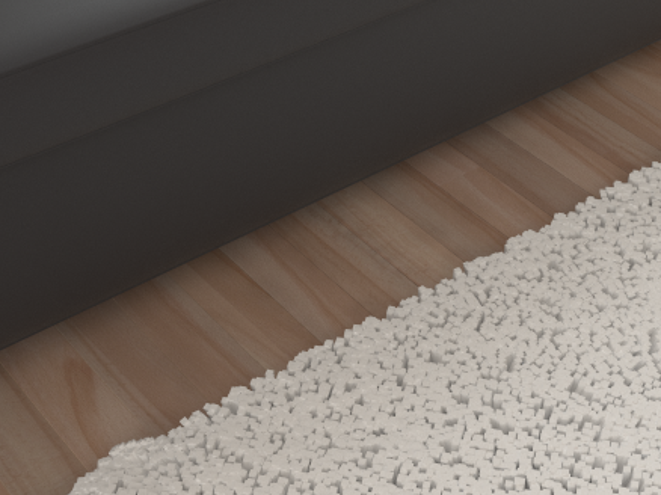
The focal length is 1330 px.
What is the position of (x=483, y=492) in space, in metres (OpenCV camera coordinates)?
(0.18, 0.28, 1.54)

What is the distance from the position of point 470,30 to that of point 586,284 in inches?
16.3

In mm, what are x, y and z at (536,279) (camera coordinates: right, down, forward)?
(286, 45, 1829)

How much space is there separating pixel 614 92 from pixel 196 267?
80 cm

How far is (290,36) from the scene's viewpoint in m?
1.68

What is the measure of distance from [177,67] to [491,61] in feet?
1.90

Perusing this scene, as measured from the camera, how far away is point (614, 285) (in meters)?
1.80

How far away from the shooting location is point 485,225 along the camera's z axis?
1.97 metres

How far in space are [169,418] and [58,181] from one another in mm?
324

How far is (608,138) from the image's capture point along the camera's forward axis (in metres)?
2.13

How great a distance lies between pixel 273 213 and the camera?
74.2 inches

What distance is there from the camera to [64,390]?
1.74m

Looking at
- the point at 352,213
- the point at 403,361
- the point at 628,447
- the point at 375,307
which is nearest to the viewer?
the point at 628,447

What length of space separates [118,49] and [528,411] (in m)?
0.65

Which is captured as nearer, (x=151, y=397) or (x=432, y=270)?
(x=151, y=397)

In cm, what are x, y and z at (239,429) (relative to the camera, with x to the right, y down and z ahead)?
(-11, 22, 163)

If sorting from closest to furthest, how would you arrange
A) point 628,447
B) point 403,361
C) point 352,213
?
point 628,447
point 403,361
point 352,213

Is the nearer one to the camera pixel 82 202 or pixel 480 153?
pixel 82 202

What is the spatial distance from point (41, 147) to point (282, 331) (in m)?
0.43

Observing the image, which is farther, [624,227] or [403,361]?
[624,227]

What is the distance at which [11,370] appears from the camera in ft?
5.81

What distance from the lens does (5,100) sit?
4.87ft

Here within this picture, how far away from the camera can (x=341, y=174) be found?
1924 millimetres
